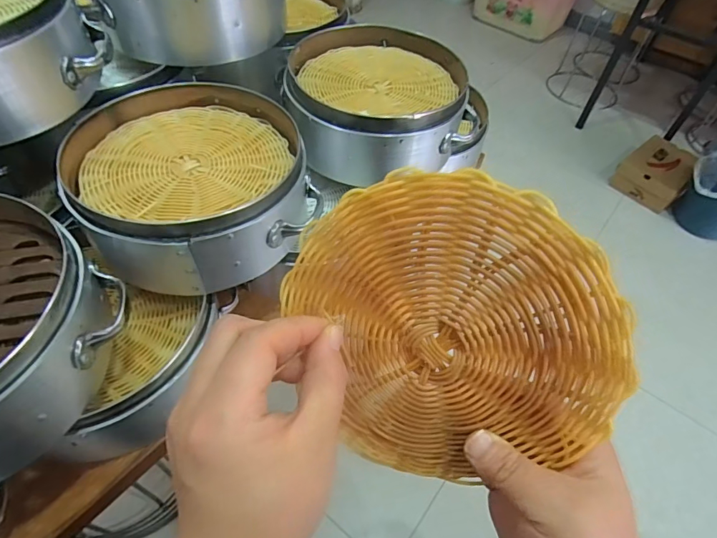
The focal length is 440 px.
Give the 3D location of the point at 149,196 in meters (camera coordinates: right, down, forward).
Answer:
(-0.172, -0.060, 0.358)

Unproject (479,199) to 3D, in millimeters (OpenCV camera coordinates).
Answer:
(53, -31, 191)

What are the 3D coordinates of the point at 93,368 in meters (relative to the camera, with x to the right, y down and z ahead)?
(-0.181, 0.068, 0.297)

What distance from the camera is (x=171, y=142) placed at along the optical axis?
0.402m

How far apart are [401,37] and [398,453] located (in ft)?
1.534

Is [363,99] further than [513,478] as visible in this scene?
Yes

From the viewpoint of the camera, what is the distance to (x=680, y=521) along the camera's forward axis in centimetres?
104.5

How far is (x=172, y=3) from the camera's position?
16.83 inches

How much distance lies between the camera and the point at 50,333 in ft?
0.855

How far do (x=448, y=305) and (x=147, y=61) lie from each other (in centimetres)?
42.4

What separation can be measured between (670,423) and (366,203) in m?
1.270

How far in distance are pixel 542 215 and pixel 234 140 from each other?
0.314 m

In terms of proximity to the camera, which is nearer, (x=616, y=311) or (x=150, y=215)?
(x=616, y=311)

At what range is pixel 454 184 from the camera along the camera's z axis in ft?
0.637

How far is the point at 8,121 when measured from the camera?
0.365m

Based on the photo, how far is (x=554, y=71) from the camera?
2.342 m

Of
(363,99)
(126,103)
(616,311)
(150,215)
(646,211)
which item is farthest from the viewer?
(646,211)

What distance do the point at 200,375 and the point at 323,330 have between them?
0.060 meters

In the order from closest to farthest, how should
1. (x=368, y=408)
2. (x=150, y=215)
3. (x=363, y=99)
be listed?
(x=368, y=408) < (x=150, y=215) < (x=363, y=99)

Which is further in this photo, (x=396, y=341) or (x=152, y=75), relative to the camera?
(x=152, y=75)

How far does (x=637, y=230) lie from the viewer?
1635mm

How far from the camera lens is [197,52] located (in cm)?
46.4

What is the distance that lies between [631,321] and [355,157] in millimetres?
339
